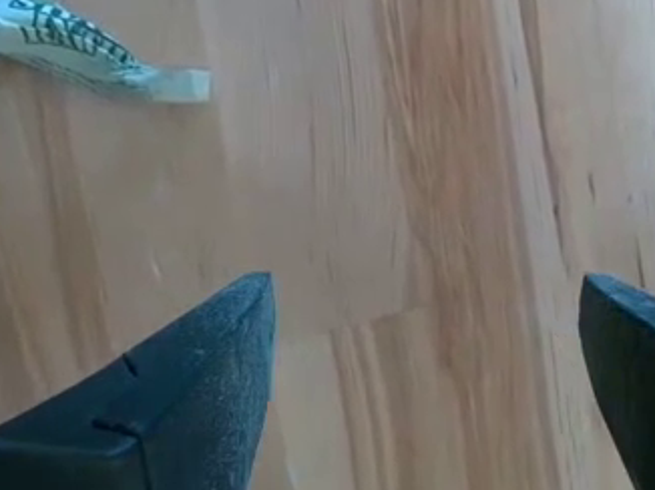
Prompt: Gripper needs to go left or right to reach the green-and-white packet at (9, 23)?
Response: left

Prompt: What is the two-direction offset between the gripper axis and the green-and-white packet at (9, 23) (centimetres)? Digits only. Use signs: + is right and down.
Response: [-8.7, -4.0]

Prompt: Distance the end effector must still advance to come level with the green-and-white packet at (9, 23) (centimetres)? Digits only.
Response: 4.4

